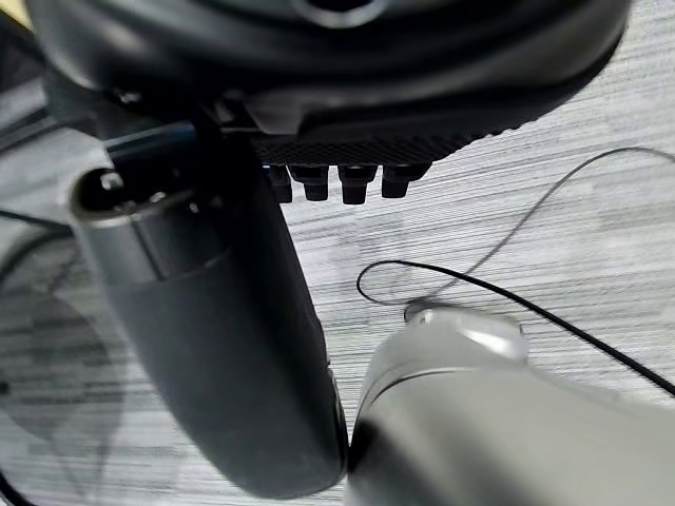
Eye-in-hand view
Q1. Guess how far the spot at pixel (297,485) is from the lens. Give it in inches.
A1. Around 4in.

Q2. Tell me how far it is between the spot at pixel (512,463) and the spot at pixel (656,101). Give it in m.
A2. About 0.78m.

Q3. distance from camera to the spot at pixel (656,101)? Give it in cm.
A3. Maybe 56cm.

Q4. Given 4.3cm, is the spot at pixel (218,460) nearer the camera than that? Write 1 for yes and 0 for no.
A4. 0

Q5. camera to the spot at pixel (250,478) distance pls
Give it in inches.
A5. Close to 3in.

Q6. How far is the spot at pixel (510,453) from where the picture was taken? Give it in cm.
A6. It's about 10cm away.

